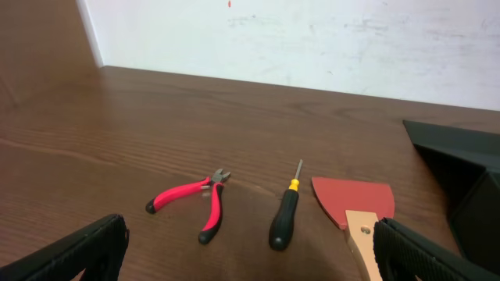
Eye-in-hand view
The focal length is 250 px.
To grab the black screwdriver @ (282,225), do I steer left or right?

Relative to my fingers, the black screwdriver @ (282,225) is on my right.

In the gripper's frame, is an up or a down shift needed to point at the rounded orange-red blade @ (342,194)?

To aim directly at the rounded orange-red blade @ (342,194), the end effector must shift, in its own frame, down.

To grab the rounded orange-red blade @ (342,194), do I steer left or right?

Relative to my fingers, the rounded orange-red blade @ (342,194) is on my right.

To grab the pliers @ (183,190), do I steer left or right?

Relative to my fingers, the pliers @ (183,190) is on my left.

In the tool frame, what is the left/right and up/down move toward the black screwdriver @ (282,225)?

To center the black screwdriver @ (282,225) on the tool axis, the gripper moves 3.2 cm right and 12.3 cm down.

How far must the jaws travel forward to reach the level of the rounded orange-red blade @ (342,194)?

The remaining forward travel before the fingers are even with the rounded orange-red blade @ (342,194) is 17.5 cm.

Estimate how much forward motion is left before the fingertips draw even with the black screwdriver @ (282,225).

Along where the gripper points, the separation between its tips and the black screwdriver @ (282,225) is 12.7 cm.

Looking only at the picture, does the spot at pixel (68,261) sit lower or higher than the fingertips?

In the picture, the spot at pixel (68,261) appears lower than the fingertips.

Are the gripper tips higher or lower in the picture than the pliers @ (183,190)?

The gripper tips are lower in the picture.

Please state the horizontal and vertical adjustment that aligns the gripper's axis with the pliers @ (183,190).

Aligning the claw with the pliers @ (183,190) in the tool frame takes 8.3 cm left and 11.8 cm down.

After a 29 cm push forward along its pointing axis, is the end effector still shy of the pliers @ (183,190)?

No.

